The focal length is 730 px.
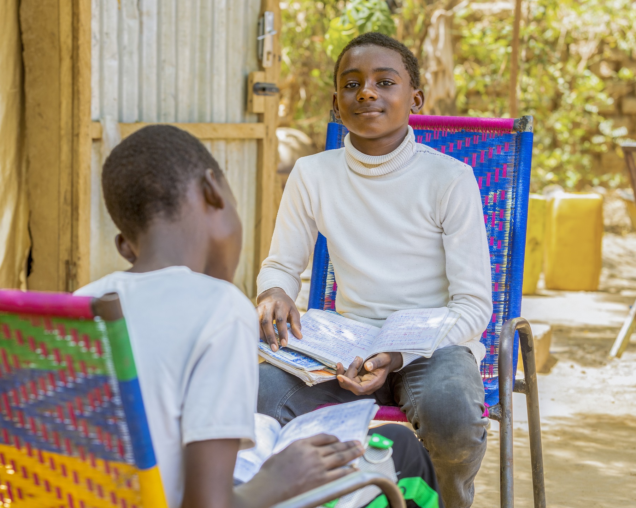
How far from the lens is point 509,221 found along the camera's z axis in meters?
2.48

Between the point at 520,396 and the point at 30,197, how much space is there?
2.72 m

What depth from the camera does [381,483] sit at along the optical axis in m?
1.13

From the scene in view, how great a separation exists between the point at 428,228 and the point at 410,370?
16.5 inches

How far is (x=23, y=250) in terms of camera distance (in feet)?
11.7

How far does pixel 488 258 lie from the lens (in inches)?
80.2

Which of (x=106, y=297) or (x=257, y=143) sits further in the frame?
(x=257, y=143)

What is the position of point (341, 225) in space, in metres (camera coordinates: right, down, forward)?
(0.07, -0.08, 2.20)

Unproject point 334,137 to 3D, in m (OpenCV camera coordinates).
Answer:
(0.06, -0.41, 2.60)

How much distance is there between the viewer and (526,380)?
2176mm

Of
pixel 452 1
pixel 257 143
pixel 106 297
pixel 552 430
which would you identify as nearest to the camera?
pixel 106 297

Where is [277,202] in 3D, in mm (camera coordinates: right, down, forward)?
(-291, -377, 5320)

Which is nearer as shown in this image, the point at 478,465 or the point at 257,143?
the point at 478,465

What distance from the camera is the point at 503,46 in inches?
348

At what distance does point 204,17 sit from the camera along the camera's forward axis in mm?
3982

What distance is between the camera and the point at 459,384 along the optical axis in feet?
5.98

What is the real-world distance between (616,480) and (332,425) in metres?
2.08

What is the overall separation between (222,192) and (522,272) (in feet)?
4.87

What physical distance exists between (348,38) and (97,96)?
2375mm

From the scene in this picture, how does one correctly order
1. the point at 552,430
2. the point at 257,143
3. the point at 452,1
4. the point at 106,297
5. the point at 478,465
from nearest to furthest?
the point at 106,297 → the point at 478,465 → the point at 552,430 → the point at 257,143 → the point at 452,1

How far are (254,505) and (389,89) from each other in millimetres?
1384

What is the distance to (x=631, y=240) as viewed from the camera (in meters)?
8.89
